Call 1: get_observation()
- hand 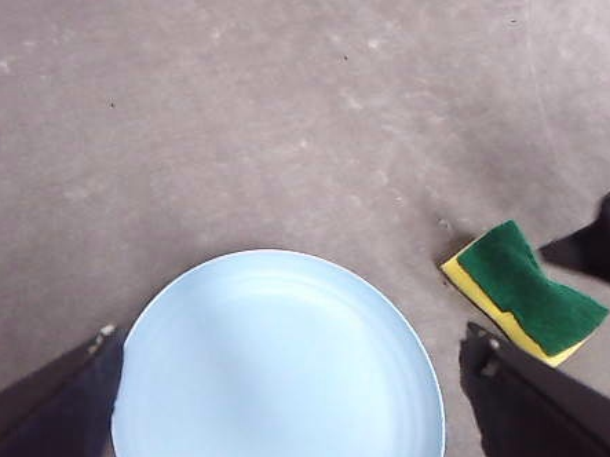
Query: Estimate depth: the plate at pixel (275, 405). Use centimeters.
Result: 39.6 centimeters
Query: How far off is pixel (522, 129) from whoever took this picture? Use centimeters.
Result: 61.0 centimeters
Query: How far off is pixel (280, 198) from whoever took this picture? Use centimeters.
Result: 49.4 centimeters
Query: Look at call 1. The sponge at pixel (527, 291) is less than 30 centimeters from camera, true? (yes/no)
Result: No
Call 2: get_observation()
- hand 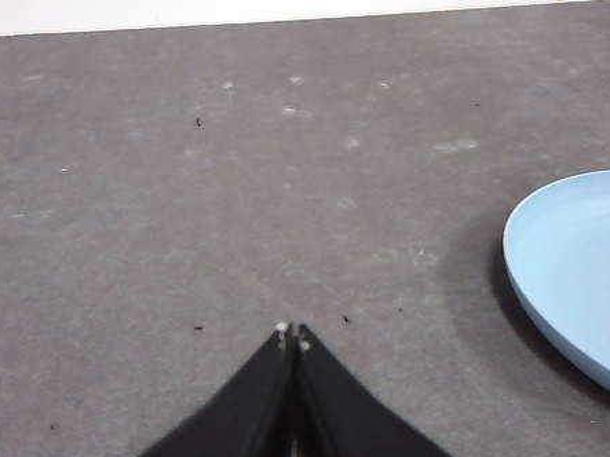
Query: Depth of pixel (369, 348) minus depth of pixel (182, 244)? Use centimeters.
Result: -7.0 centimeters
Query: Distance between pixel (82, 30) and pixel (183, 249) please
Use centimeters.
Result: 46.8 centimeters
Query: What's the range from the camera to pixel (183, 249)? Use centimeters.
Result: 36.2 centimeters
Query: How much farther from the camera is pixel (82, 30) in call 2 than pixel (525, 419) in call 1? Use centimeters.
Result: 61.3 centimeters
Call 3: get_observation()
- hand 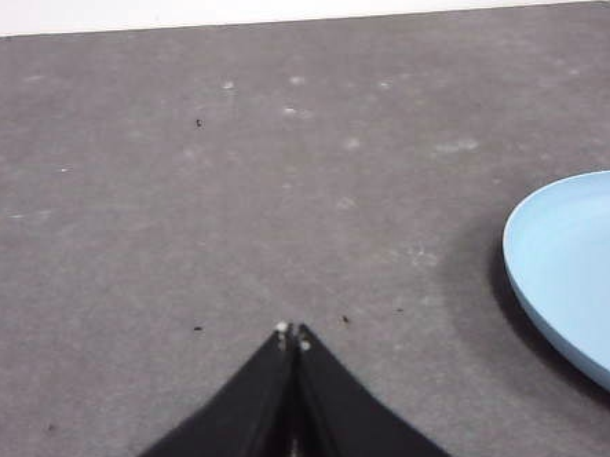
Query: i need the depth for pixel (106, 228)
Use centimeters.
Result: 38.0 centimeters
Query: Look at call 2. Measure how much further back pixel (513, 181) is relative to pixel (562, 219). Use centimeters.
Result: 6.6 centimeters
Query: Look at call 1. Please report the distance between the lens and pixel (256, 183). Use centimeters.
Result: 49.6 centimeters
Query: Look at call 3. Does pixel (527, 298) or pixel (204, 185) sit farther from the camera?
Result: Pixel (204, 185)
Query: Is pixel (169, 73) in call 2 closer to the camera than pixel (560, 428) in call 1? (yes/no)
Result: No
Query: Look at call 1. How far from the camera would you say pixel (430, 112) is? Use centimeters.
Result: 59.3 centimeters
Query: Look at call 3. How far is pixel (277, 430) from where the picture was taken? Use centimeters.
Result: 10.1 centimeters
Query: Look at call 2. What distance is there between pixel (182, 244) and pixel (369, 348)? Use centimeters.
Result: 13.3 centimeters
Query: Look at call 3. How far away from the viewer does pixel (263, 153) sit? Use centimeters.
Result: 46.3 centimeters
